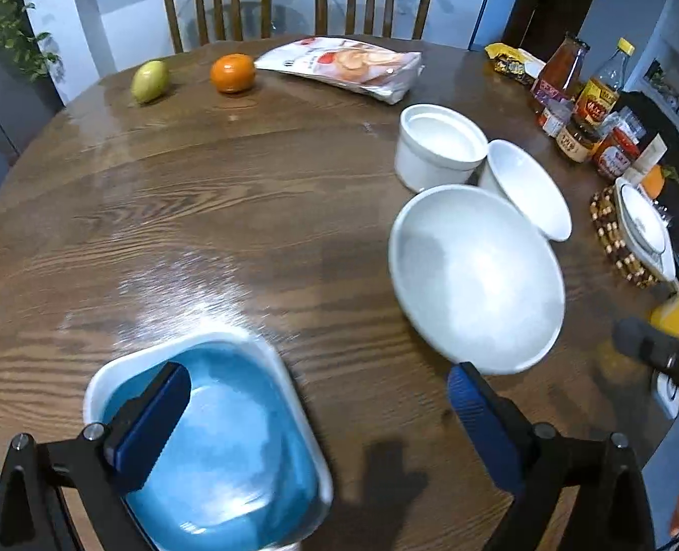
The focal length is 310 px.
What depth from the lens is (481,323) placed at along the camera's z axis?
227 mm

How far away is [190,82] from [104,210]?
25.4cm

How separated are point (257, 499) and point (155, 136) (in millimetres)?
385

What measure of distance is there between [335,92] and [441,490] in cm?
44.9

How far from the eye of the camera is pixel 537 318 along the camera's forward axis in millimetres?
198

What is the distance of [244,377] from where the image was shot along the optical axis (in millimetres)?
178

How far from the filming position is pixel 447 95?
39.9 cm

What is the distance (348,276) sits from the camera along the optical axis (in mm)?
242

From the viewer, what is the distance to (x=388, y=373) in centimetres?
21.1

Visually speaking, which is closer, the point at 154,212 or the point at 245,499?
the point at 245,499

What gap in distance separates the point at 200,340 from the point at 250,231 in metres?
0.109

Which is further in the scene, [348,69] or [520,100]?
[520,100]

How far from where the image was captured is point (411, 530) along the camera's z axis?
15.8 cm

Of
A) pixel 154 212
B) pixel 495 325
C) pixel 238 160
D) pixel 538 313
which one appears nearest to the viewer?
pixel 538 313

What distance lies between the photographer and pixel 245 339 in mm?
183

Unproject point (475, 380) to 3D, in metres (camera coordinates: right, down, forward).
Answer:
(0.046, 0.035, 0.094)

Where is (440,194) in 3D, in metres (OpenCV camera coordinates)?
(0.076, -0.060, 0.218)

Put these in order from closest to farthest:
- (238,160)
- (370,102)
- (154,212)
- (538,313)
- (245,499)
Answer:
(245,499) < (538,313) < (154,212) < (238,160) < (370,102)

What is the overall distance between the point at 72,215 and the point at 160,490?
290 millimetres

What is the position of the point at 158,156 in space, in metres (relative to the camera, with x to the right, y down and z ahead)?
(-0.200, -0.134, 0.284)

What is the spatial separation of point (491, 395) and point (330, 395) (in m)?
0.135

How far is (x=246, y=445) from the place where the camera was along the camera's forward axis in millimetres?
166
